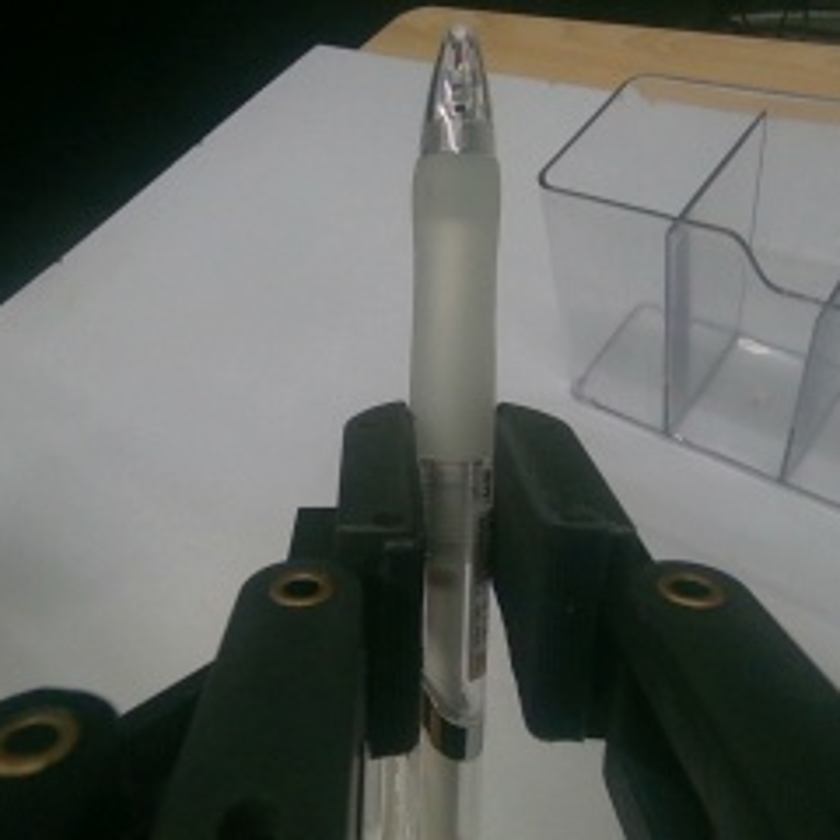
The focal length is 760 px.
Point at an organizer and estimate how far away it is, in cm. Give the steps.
Position in the image: (817, 250)
Edges: (786, 484), (837, 102)
Size in pixels = sqrt((837 - 786)^2 + (484 - 102)^2) = 385 px
Actual size: about 11.6 cm
Depth = focal length * actual size / size in pixels = 760 * 11.6 / 385 = 22.9 cm
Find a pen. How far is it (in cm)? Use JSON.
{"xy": [456, 180], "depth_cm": 8.0}
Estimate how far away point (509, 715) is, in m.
0.233
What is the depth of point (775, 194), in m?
0.237
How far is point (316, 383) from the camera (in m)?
0.344
